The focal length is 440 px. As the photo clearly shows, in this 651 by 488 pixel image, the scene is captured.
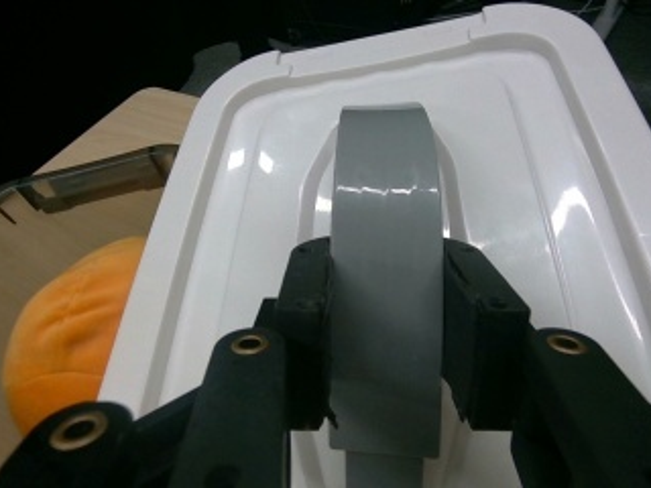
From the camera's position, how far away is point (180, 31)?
152.1cm

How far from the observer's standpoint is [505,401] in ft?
0.241

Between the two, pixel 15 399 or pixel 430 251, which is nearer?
pixel 430 251

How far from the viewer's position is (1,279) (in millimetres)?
300

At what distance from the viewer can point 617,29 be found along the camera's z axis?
1.576 m

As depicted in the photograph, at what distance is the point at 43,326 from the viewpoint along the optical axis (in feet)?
0.844

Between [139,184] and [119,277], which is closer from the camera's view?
[119,277]

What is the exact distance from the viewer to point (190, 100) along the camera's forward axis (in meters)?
0.580

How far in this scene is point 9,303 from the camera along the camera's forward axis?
0.301 metres

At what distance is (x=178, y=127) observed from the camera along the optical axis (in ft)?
1.792

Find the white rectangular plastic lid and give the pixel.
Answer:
(566, 194)

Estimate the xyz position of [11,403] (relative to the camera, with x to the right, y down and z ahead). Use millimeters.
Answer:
(-178, 90, 256)

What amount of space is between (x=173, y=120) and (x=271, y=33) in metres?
1.279

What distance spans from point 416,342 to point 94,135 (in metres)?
0.594

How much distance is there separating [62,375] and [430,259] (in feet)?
0.791

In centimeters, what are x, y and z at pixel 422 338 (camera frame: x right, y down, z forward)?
(2.0, 1.9, 8.8)

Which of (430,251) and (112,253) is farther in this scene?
(112,253)

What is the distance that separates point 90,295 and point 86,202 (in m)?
0.092
